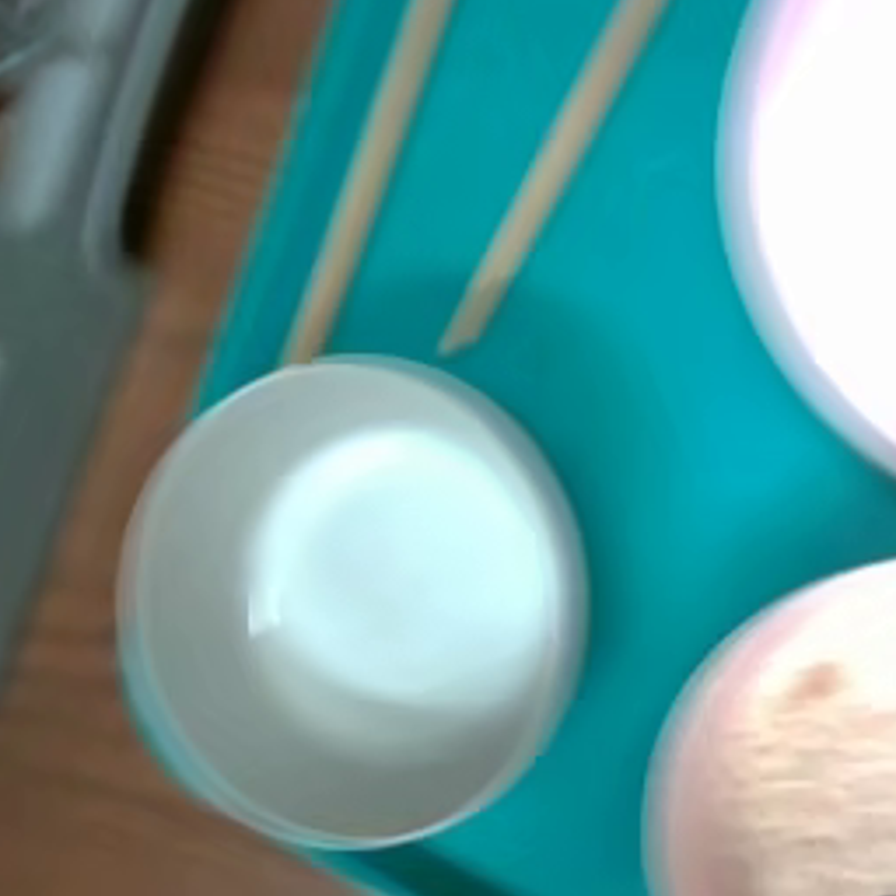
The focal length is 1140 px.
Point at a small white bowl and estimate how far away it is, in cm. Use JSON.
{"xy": [355, 551], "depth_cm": 32.3}
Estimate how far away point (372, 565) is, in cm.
32.1
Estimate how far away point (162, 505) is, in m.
0.30
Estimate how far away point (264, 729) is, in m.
0.32
